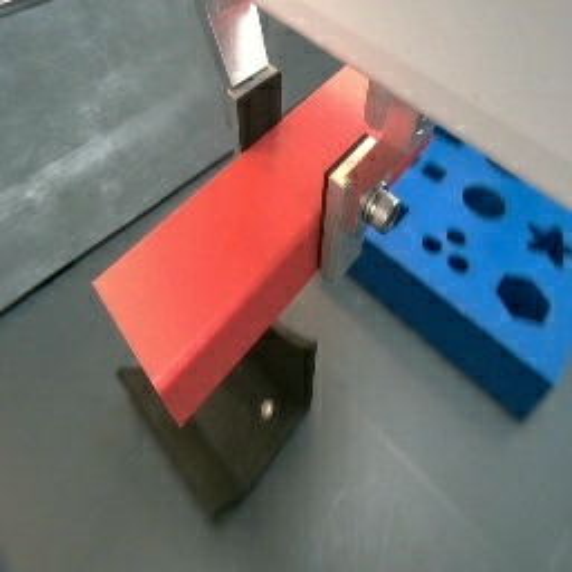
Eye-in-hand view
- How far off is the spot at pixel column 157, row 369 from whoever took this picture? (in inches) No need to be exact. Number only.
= 4
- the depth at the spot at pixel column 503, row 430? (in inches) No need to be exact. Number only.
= 11
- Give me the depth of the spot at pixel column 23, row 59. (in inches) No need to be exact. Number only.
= 15
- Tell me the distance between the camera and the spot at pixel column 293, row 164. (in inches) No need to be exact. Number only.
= 5
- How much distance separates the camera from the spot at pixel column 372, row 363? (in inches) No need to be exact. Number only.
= 13
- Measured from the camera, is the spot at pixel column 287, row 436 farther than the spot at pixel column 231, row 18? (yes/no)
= Yes
